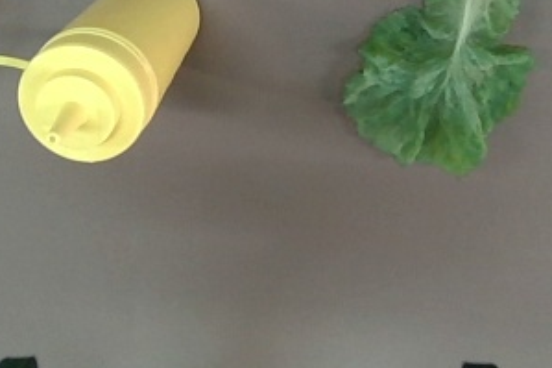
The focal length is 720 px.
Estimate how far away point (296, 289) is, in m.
0.577
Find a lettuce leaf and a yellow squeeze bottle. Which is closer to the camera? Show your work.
Lettuce leaf: pixel (440, 78), depth ≈ 48.0 cm
Yellow squeeze bottle: pixel (91, 89), depth ≈ 32.8 cm
Comparison: 32.8 < 48.0
Answer: yellow squeeze bottle
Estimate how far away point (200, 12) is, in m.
0.487
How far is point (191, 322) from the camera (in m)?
0.597
